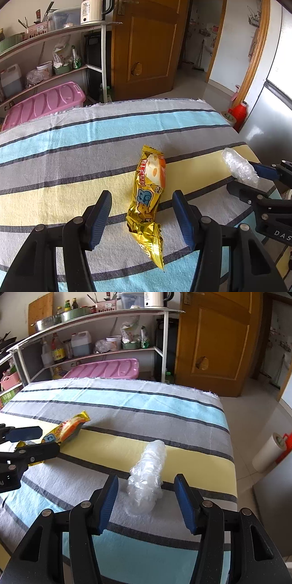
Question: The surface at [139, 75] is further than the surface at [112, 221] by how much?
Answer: 98.4 centimeters

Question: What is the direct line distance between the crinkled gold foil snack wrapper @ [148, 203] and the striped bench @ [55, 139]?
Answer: 16.0 centimeters

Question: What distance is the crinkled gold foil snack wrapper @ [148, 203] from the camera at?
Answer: 11.3 centimeters

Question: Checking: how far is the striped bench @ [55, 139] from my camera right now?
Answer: 17.1 centimeters

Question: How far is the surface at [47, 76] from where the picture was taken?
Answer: 70.5 centimeters

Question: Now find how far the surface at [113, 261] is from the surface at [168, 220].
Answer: 6.5 centimeters

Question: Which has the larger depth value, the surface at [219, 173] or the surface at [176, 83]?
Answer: The surface at [176, 83]

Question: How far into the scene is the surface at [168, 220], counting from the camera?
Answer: 11.6 centimeters

